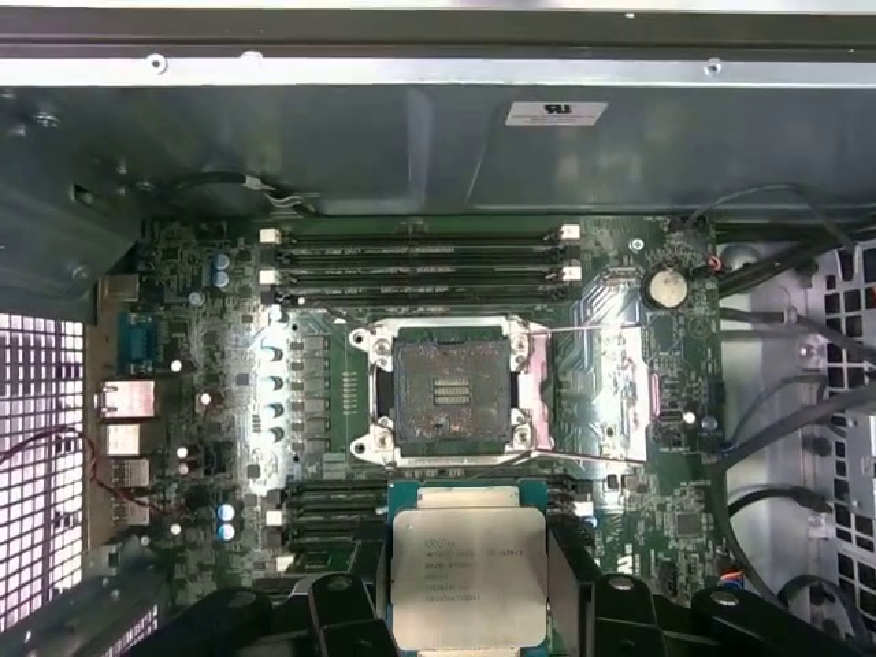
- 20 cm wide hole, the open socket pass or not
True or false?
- true
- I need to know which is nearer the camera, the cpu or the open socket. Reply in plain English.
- I'd say the cpu.
